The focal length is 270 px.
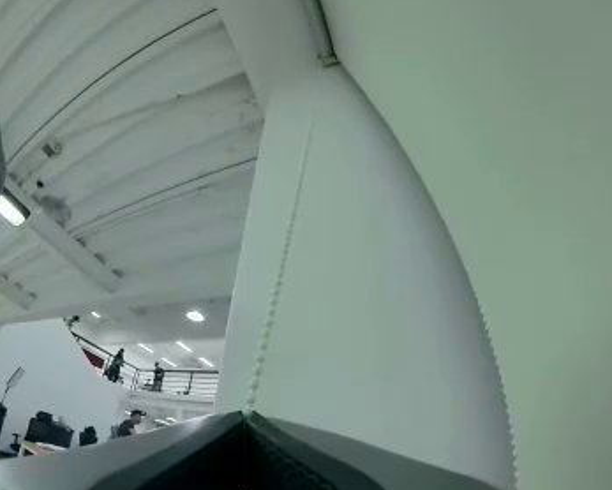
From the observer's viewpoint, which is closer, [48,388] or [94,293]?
[94,293]

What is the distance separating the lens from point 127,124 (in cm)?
111.4

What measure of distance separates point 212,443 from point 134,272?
2323mm

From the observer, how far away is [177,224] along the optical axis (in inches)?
62.68

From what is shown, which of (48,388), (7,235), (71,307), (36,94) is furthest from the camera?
(48,388)

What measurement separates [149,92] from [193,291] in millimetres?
1292

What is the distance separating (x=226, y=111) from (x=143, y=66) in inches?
16.74

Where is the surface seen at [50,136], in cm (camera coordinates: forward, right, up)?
(105.6, -137.4, 68.9)

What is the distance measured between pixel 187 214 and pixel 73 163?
774 mm

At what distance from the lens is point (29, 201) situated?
1275 mm

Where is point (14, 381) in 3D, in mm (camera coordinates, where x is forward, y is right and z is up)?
(2097, -4161, -1843)

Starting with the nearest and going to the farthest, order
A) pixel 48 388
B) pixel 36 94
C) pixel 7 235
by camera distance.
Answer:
pixel 36 94 < pixel 7 235 < pixel 48 388

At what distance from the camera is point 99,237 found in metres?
1.625

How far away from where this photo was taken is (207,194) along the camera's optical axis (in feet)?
4.767

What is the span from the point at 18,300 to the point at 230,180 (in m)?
3.106

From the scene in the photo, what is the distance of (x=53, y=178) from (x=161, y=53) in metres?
1.095

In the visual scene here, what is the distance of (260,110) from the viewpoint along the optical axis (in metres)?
1.158

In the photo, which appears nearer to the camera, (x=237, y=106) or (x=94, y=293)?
(x=237, y=106)

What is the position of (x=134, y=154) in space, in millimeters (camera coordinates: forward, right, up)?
(1232, -884, 521)

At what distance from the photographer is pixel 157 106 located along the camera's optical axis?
108.4 centimetres

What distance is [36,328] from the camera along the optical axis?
104.90 inches

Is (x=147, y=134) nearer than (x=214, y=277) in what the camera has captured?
Yes

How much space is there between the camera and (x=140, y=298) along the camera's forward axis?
5.973 feet
